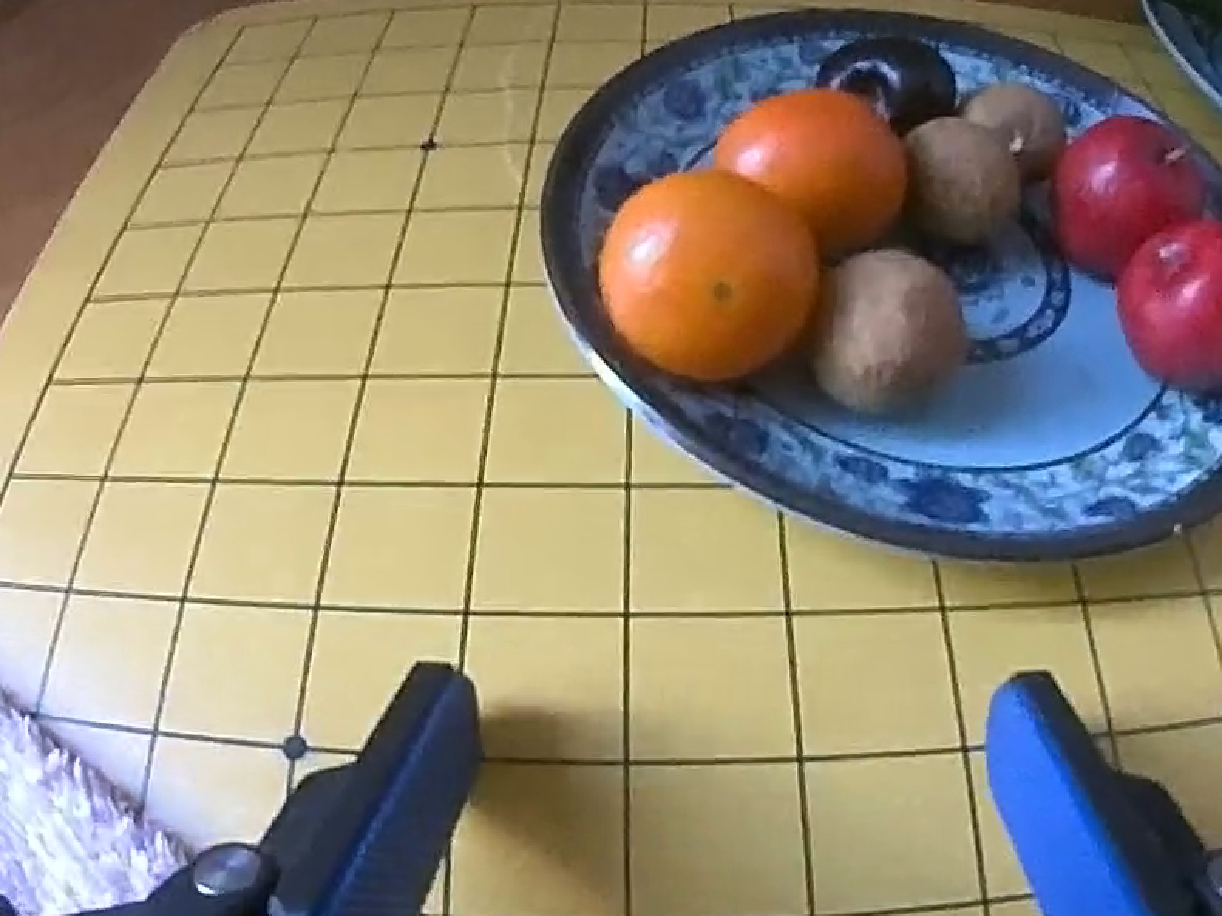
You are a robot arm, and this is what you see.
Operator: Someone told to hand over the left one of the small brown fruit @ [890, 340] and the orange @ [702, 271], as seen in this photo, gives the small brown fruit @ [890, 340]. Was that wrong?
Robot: yes
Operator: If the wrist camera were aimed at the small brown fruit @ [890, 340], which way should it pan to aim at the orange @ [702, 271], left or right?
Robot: left
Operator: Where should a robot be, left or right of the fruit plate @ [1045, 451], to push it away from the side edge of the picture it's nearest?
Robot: right
